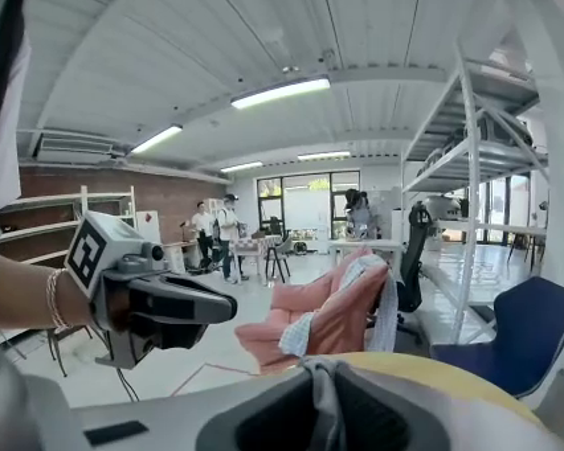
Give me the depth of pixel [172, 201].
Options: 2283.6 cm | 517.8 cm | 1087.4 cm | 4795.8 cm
517.8 cm

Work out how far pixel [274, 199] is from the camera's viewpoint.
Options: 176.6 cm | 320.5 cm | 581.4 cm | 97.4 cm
581.4 cm

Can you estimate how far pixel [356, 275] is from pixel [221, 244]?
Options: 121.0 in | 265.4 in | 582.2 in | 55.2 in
121.0 in

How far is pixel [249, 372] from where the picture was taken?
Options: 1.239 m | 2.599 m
1.239 m

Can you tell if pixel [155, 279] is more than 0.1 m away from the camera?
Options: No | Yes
Yes

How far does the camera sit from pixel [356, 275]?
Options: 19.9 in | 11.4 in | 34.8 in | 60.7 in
34.8 in

